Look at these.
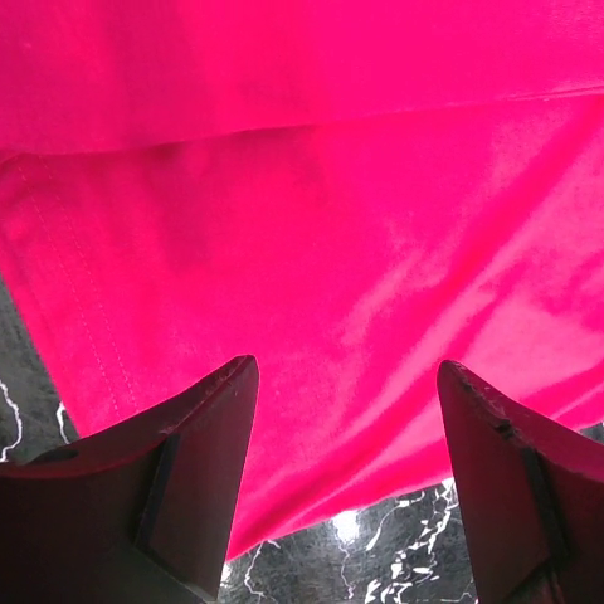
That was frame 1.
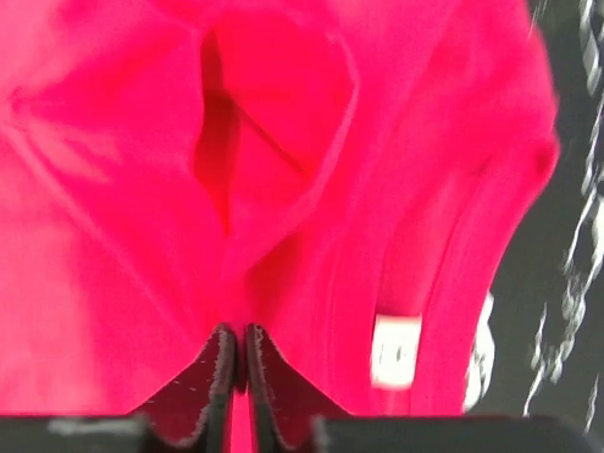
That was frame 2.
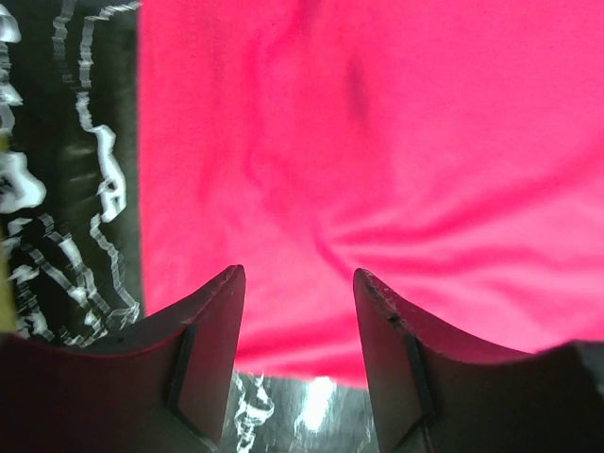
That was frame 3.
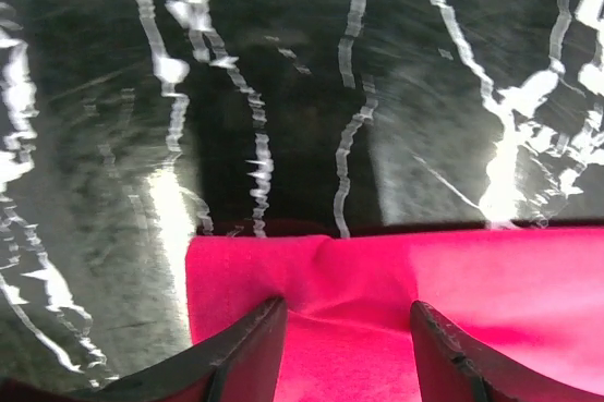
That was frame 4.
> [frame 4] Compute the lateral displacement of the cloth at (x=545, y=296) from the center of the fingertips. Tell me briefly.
About 75 mm to the right, I think.
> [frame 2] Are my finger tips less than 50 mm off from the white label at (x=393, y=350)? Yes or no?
no
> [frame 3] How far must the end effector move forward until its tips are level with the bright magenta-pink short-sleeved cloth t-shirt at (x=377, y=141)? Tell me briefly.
67 mm from the fingertips.
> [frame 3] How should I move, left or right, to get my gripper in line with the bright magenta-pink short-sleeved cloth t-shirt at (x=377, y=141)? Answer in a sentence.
Pretty sure it's right.
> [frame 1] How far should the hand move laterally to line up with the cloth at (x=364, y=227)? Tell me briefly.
Approximately 6 mm to the right.
